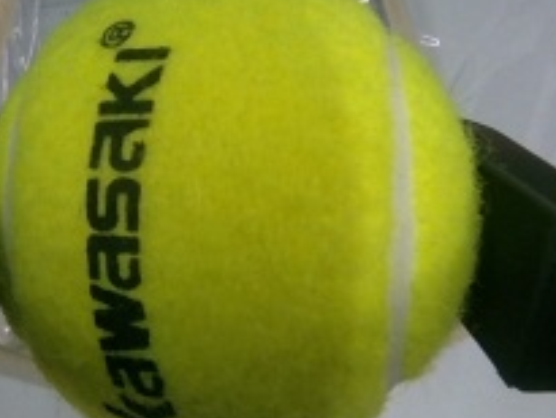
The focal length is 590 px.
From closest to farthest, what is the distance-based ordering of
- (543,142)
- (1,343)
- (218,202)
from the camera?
(218,202) → (1,343) → (543,142)

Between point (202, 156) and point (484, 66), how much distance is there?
1.076 ft

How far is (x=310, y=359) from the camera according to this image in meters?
0.066

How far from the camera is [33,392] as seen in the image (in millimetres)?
295

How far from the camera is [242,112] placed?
0.205 ft

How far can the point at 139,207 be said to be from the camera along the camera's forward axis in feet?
0.200

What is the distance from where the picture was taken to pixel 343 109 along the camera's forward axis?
6.5 centimetres

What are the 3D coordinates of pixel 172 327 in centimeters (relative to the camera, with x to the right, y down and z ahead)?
(-1.1, 1.3, 6.4)

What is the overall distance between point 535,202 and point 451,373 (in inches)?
10.45

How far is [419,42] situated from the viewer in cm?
35.3

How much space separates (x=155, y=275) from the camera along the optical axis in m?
0.062

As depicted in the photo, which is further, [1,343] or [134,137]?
[1,343]

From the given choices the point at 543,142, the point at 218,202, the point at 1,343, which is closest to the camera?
the point at 218,202

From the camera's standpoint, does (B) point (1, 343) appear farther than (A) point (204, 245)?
Yes

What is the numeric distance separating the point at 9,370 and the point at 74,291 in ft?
0.866

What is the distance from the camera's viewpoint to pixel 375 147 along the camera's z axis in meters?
0.065

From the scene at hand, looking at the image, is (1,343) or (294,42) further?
(1,343)

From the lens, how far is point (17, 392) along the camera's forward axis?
0.294 metres

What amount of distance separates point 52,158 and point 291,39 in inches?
1.20

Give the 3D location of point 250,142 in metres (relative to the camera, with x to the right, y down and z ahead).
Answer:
(-0.003, -0.007, 0.062)

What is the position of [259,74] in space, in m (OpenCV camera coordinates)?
(-0.002, -0.015, 0.064)
